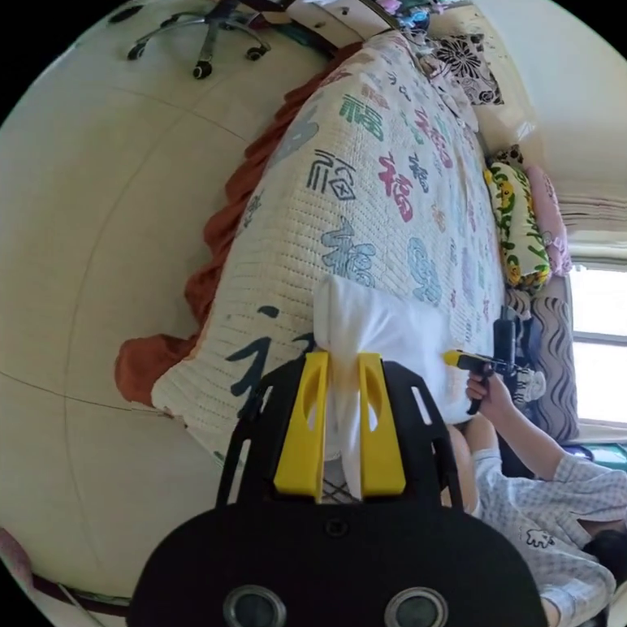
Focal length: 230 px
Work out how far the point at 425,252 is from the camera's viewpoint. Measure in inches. 16.8 in
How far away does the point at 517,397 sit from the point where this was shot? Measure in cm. 86.3 cm
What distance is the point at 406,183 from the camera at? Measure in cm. 39.8 cm
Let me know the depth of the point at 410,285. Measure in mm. 370 mm
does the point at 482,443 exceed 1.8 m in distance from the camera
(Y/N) N
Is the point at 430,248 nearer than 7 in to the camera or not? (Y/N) N
